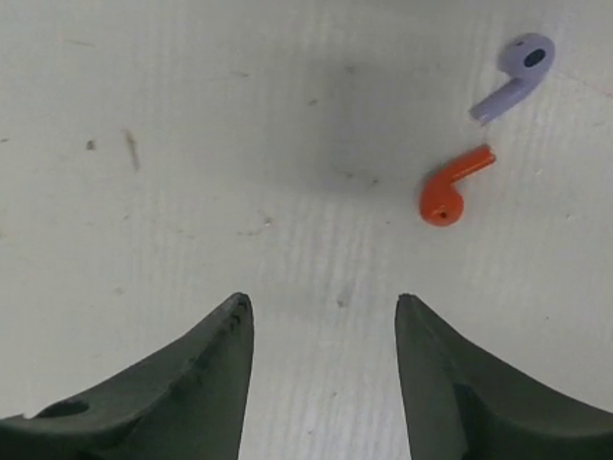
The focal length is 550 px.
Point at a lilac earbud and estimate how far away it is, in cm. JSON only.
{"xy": [528, 58], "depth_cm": 16.6}
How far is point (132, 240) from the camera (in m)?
0.219
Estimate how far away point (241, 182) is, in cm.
20.5
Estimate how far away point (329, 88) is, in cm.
18.9
